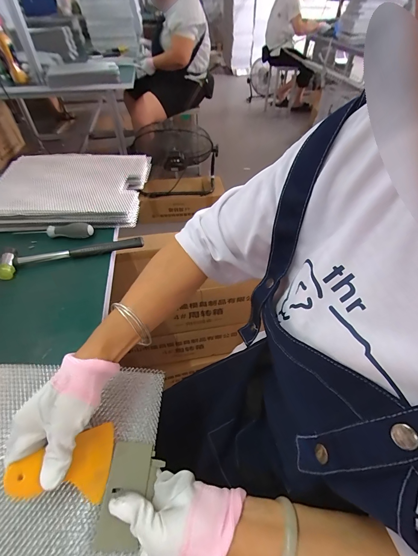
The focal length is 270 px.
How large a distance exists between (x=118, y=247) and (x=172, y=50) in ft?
5.48

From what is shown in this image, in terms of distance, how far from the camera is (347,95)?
2.25 m

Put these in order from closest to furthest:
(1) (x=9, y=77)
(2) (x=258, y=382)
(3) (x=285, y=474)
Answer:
1. (3) (x=285, y=474)
2. (2) (x=258, y=382)
3. (1) (x=9, y=77)

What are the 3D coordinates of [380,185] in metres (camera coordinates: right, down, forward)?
(0.126, -0.069, 0.199)

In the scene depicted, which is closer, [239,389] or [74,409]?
[74,409]

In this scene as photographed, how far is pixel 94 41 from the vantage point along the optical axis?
6.824 ft

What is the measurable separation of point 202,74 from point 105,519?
2.17 metres

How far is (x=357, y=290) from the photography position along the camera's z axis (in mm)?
213

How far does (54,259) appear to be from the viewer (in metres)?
0.49

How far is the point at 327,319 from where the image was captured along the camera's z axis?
23.0cm

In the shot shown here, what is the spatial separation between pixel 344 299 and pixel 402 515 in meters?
0.14

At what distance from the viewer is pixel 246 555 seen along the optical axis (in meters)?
0.23

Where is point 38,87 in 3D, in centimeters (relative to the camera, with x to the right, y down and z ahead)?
(-86.4, -96.7, 136.4)

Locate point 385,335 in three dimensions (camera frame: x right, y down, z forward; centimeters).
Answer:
(12.5, 4.1, 19.0)

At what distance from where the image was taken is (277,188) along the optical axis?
0.27 meters

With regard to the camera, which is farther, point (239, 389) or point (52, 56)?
point (52, 56)

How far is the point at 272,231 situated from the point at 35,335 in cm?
36.2

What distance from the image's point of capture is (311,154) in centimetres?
23.1

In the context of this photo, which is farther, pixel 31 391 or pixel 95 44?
pixel 95 44

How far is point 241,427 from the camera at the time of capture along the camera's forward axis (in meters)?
0.44

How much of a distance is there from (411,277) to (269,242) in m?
0.15

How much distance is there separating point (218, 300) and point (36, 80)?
1579 mm

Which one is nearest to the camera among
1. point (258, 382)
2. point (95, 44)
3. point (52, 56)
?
point (258, 382)
